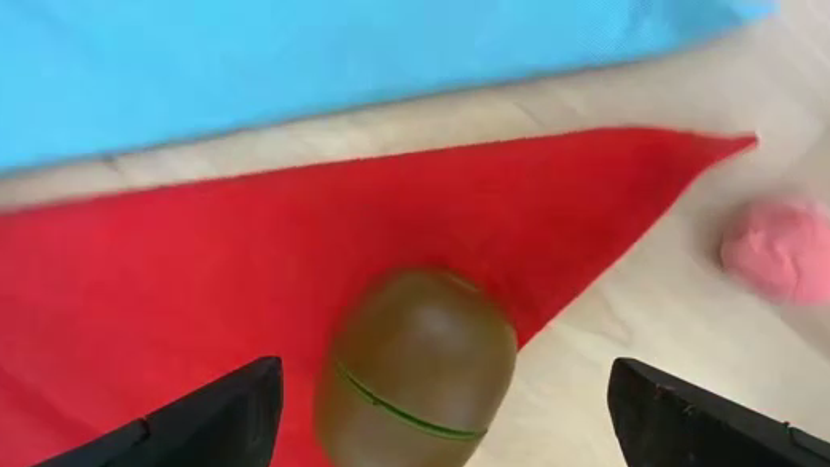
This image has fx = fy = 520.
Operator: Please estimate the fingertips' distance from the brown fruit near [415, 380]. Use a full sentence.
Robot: The brown fruit near [415, 380] sits 1.6cm from the gripper's fingertips.
